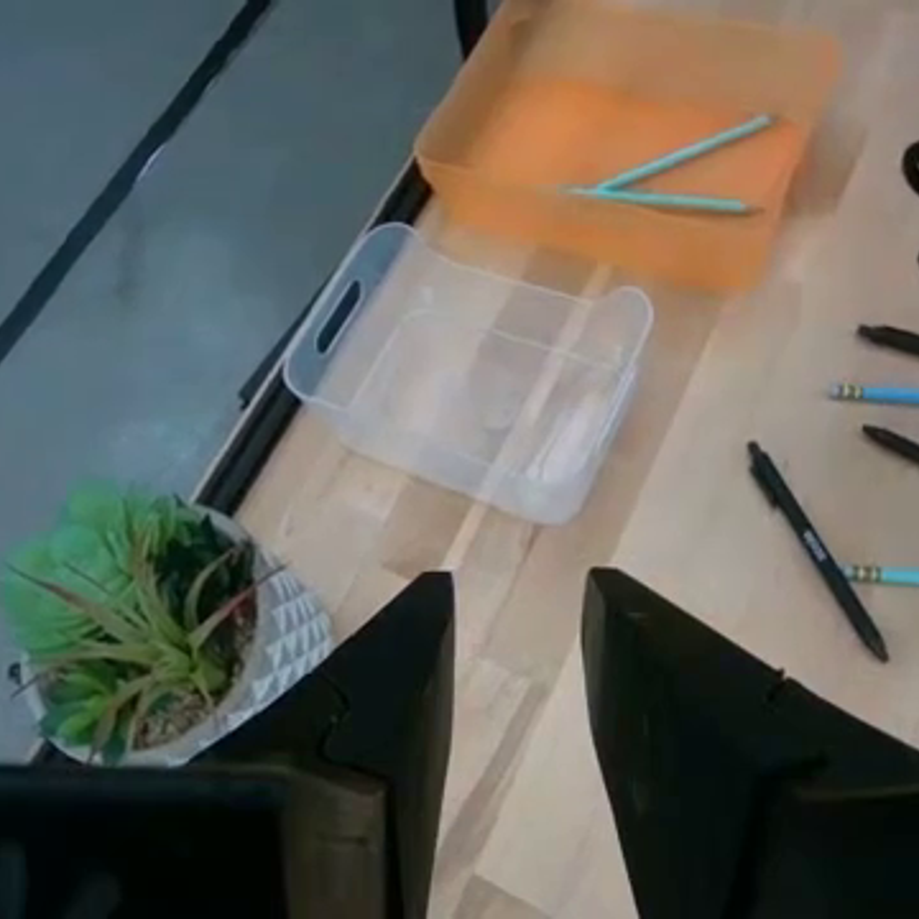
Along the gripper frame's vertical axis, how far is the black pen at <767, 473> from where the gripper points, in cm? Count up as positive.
-11.8
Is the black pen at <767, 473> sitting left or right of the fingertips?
right
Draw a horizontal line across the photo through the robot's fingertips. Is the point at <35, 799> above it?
no
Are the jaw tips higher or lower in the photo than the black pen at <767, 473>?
lower
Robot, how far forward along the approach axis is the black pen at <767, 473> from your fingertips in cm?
37.1
